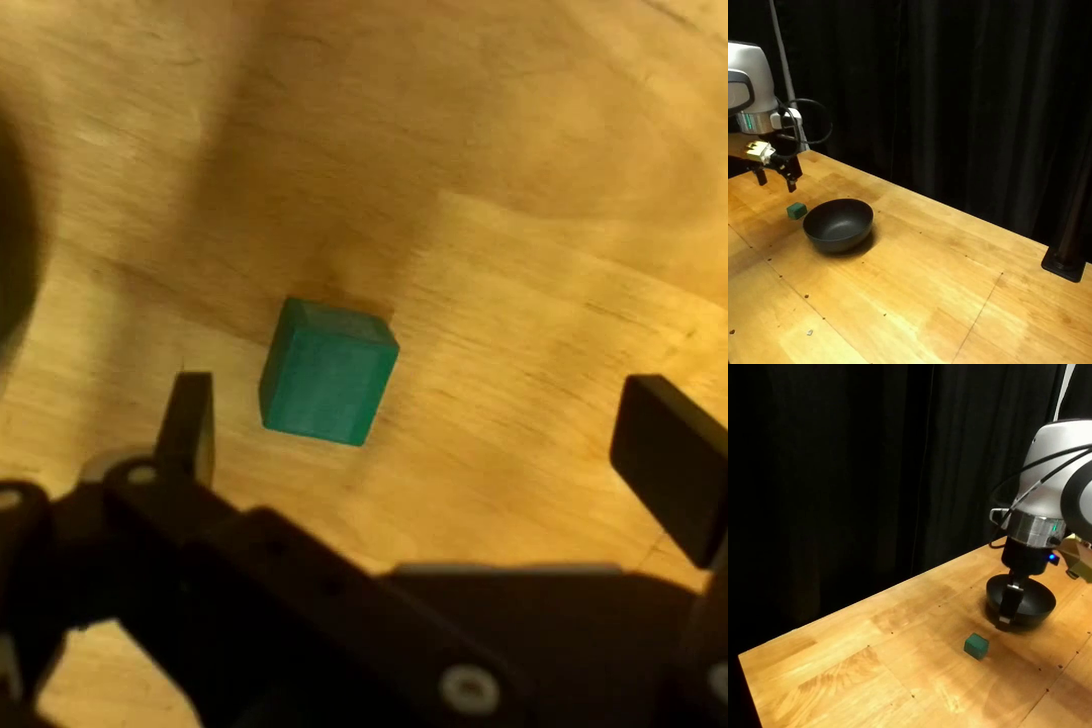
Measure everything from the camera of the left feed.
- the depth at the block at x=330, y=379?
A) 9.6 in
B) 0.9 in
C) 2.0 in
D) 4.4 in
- A
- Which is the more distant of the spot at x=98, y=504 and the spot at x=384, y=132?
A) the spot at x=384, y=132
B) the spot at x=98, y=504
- A
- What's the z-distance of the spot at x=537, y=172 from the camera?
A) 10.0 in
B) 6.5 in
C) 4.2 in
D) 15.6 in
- A
